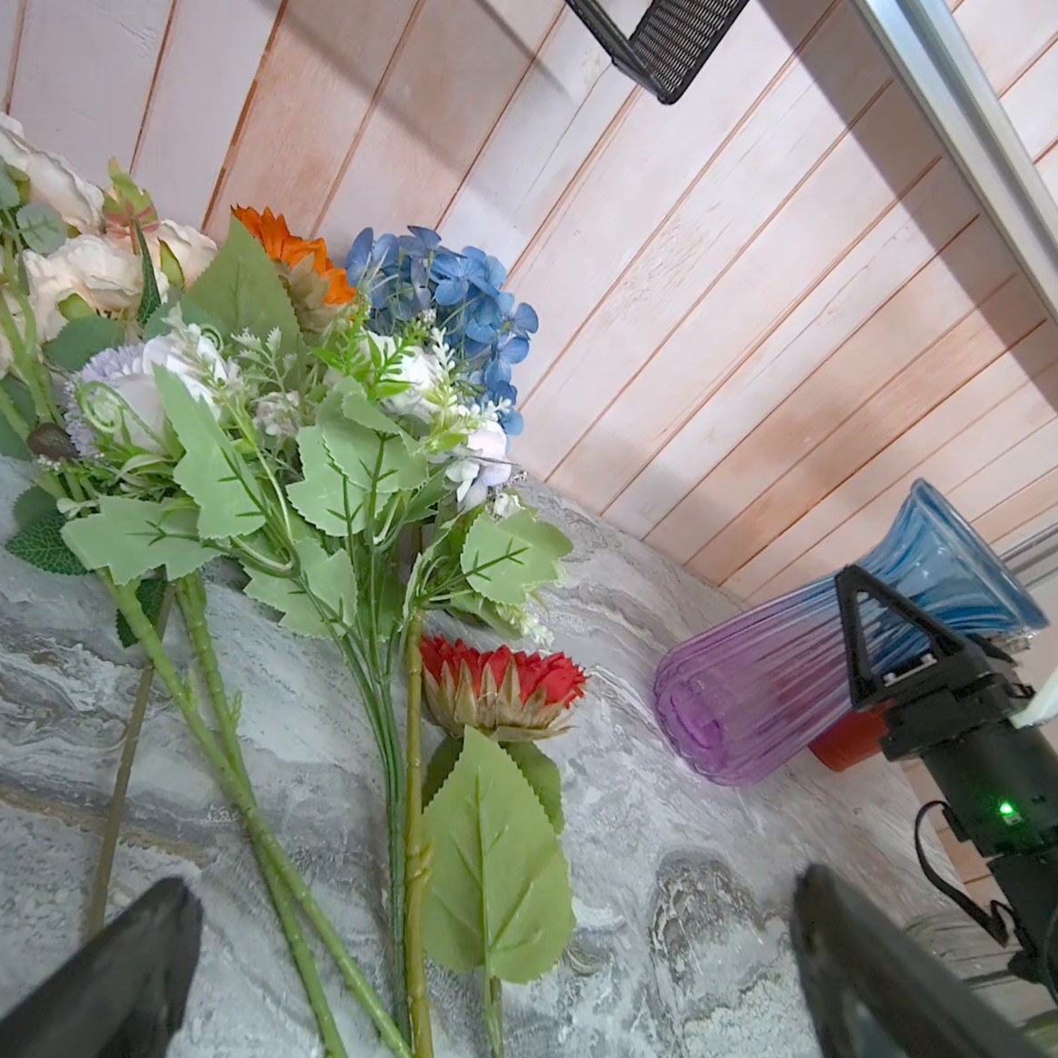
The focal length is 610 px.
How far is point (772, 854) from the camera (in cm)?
44.0
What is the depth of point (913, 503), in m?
0.36
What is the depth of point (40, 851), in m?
0.19
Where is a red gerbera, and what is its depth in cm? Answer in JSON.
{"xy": [500, 678], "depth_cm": 28.3}
